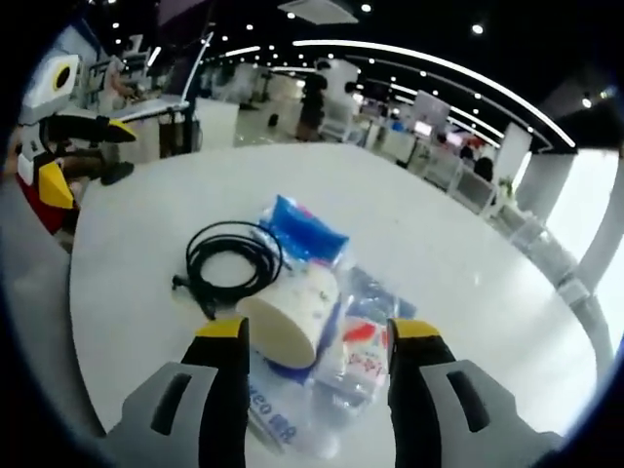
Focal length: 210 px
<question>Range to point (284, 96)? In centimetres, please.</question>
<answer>It's about 427cm away.</answer>
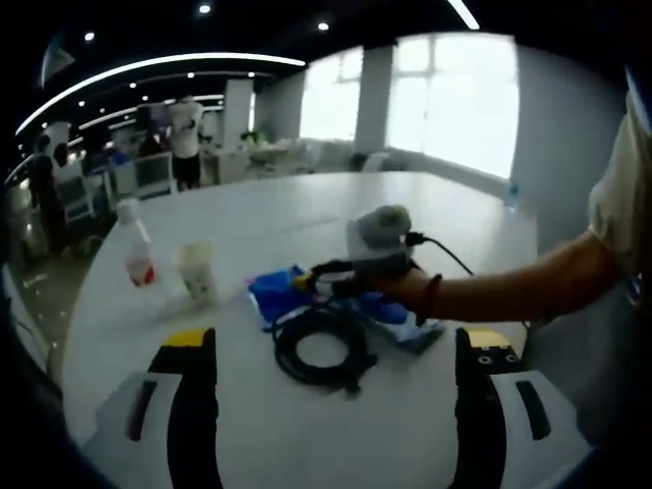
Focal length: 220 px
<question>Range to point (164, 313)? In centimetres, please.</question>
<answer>It's about 24cm away.</answer>
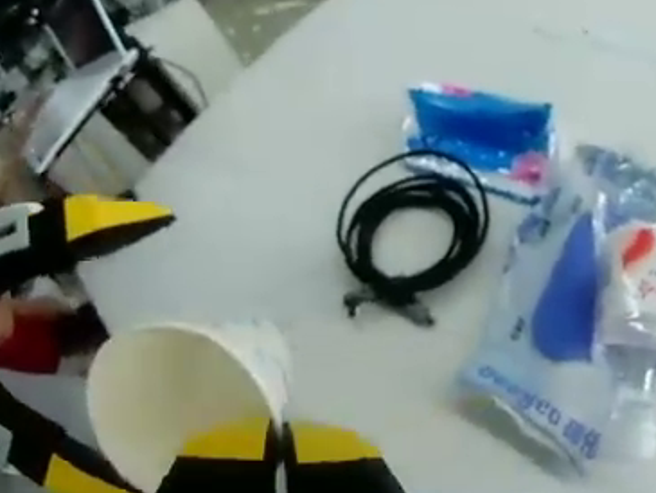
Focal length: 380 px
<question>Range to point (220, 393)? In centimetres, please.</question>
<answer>It's about 11cm away.</answer>
